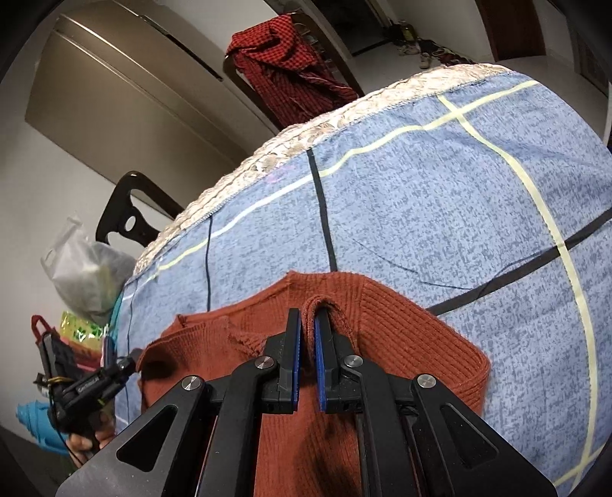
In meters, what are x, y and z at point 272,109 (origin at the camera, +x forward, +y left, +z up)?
(0.768, 0.122, 0.563)

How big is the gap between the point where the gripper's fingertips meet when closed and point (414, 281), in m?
0.072

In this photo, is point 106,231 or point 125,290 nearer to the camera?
point 125,290

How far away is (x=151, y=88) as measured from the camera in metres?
0.535

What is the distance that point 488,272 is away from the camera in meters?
0.108

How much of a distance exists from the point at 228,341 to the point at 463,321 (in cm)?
18.4

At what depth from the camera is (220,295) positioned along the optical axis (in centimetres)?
24.3

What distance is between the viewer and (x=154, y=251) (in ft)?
1.364

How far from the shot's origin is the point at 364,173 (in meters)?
0.190

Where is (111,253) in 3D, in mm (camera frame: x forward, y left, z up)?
(602, 654, 12)

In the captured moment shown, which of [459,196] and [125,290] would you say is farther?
[125,290]

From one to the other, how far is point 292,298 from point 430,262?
104mm

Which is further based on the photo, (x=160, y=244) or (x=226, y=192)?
(x=160, y=244)

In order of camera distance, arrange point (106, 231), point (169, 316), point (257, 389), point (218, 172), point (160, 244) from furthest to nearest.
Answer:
point (218, 172) → point (106, 231) → point (160, 244) → point (169, 316) → point (257, 389)

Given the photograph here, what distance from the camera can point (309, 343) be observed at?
0.110 metres

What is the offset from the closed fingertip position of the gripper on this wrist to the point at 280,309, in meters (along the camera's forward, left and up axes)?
(0.058, 0.020, -0.006)

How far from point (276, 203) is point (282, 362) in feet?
0.599

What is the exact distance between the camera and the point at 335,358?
0.265ft

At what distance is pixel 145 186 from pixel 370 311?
682 millimetres

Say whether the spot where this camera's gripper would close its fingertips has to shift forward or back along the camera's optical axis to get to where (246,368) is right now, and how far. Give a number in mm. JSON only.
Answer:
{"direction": "back", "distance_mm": 52}

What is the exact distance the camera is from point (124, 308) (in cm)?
44.8

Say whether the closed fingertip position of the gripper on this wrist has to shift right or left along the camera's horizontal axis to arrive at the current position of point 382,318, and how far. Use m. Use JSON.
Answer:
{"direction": "right", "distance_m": 0.046}

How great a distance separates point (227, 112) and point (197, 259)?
0.830 meters

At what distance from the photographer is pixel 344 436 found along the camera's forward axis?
0.340 feet

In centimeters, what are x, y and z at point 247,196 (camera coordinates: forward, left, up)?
(26.9, 6.8, 7.3)

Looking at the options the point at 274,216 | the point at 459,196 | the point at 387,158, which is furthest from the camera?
the point at 274,216

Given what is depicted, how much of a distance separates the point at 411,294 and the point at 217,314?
0.185 m
